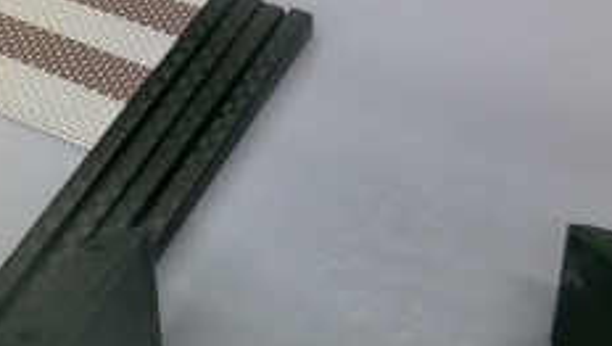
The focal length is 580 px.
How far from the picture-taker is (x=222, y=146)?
0.12 metres

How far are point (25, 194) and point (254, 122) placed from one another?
5.0 centimetres

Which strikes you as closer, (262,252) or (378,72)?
(262,252)

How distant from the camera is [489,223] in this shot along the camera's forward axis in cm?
11.3

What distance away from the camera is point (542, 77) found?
0.441 ft

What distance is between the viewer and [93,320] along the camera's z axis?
6.6cm

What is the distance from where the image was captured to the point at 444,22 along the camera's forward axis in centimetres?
14.5

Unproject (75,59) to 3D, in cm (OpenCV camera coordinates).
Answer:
(-5.5, -2.7, 14.0)

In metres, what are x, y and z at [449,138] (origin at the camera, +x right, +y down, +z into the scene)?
(0.031, -0.007, 0.125)

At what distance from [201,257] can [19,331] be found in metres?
0.05

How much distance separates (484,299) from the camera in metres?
0.10

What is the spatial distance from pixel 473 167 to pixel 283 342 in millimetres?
54

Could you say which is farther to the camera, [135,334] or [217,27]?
[217,27]

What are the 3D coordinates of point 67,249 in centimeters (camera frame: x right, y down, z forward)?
(-4.5, 1.4, 10.7)

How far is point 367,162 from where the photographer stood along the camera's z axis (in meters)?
0.12

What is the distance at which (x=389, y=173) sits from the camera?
12.0 cm

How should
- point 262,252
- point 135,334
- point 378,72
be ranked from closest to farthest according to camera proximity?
1. point 135,334
2. point 262,252
3. point 378,72

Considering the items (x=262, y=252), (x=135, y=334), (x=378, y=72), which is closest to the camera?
(x=135, y=334)

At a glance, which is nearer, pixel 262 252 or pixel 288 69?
pixel 262 252

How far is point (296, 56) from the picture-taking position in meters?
0.14

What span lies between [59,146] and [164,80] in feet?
0.09

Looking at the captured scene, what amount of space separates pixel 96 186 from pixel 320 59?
0.193 ft

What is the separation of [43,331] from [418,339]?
0.211 feet
